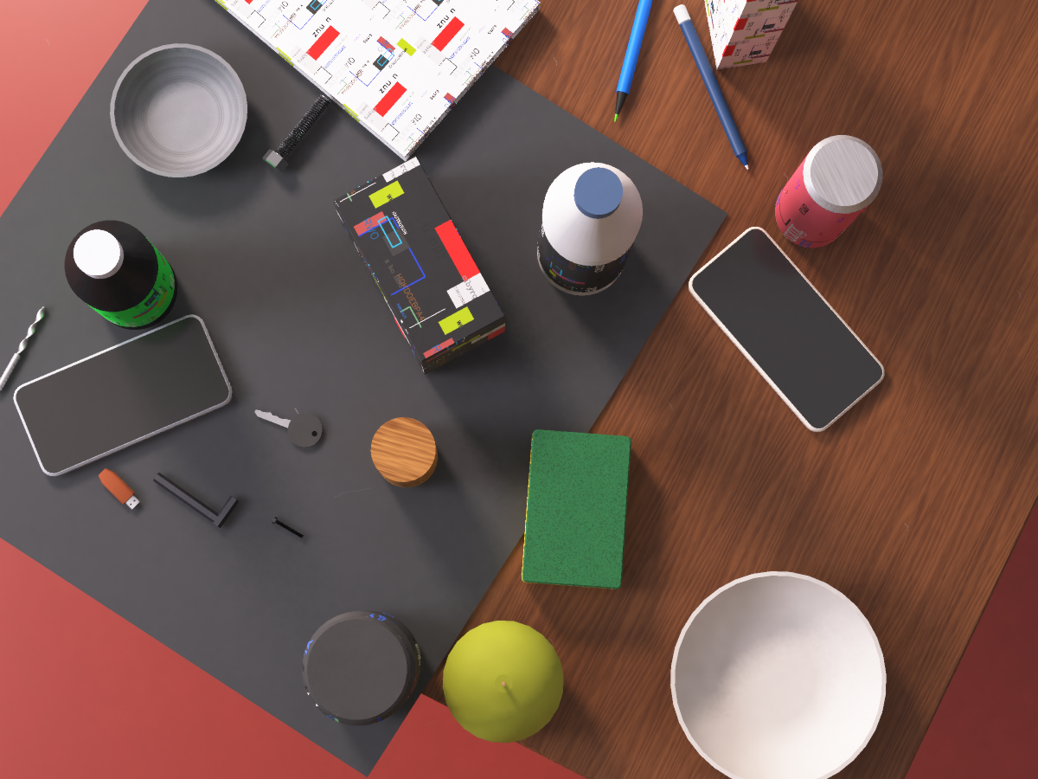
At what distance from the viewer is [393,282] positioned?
1.338 meters

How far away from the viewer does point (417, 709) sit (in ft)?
6.684

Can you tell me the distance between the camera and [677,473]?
140.5 cm

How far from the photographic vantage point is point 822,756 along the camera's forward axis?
53.82 inches

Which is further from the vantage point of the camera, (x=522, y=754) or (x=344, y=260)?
(x=522, y=754)

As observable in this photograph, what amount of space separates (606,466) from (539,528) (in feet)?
0.210

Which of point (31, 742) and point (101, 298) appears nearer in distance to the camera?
point (101, 298)

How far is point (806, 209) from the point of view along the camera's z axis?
1325mm

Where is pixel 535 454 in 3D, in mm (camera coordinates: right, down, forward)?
(12, 46, 1374)

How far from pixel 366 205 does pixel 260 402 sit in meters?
0.168

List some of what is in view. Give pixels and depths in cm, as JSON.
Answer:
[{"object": "plug", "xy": [118, 488], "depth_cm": 138.9}, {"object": "pen", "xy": [711, 84], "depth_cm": 142.8}]

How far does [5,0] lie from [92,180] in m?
0.784

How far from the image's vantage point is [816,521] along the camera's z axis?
4.604 ft

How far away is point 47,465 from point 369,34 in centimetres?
38.6

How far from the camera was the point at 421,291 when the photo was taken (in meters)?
1.338

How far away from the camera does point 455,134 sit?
56.18 inches

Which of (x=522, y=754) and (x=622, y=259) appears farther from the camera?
(x=522, y=754)

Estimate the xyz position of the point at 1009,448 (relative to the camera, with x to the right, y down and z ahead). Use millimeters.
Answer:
(354, 43, 1412)
